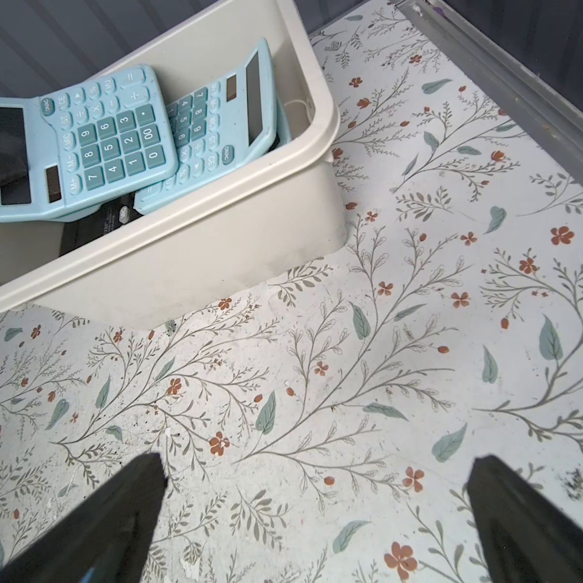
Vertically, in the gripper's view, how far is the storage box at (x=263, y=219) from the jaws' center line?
2.1 centimetres up
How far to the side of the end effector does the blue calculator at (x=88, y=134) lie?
19.5 centimetres to the left
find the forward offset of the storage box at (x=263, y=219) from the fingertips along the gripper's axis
17.2 centimetres
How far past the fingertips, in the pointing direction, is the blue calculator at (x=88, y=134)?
23.3 centimetres
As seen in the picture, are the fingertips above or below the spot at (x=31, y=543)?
Above
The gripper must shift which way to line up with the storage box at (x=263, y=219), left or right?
Left
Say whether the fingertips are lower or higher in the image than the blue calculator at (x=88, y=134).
Lower
